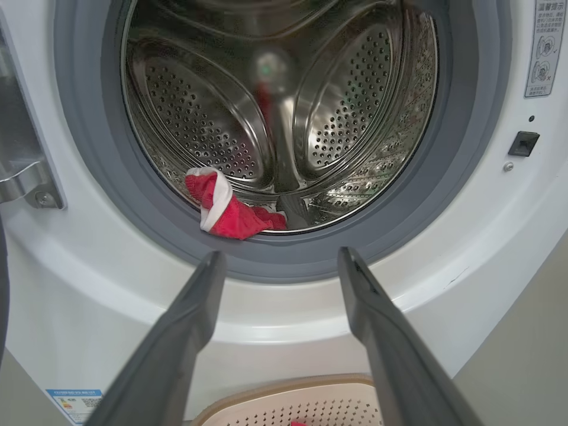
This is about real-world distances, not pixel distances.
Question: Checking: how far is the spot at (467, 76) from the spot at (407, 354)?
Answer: ~239 millimetres.

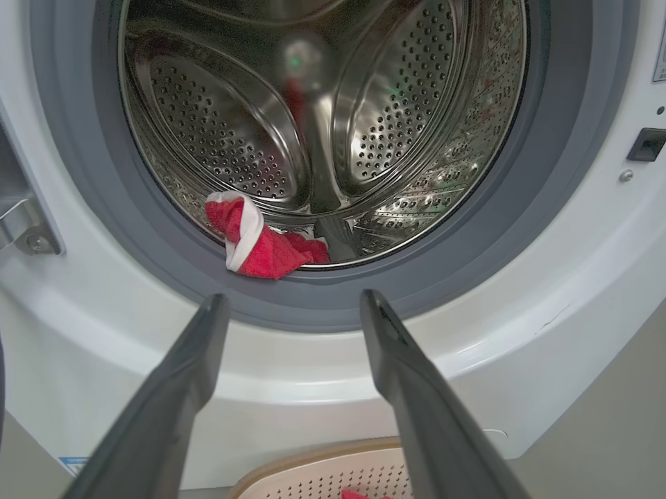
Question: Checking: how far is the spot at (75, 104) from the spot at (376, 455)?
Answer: ~406 millimetres.

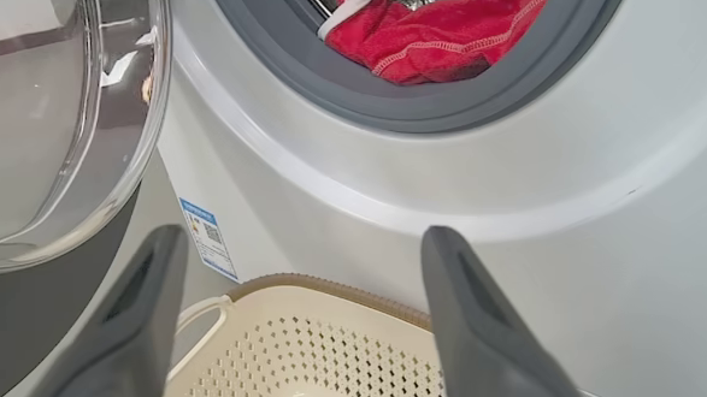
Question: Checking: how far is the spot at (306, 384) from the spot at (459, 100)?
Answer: ~349 millimetres.

